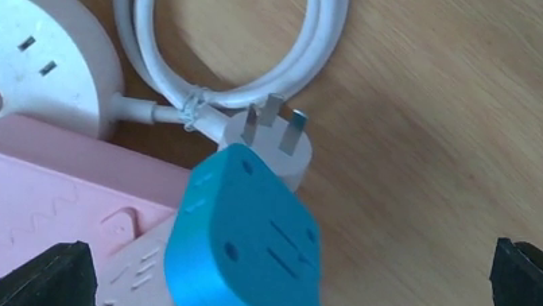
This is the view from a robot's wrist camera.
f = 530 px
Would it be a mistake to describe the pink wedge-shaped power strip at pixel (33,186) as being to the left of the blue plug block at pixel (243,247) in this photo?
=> no
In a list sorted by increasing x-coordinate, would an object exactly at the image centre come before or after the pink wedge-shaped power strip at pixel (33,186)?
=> after
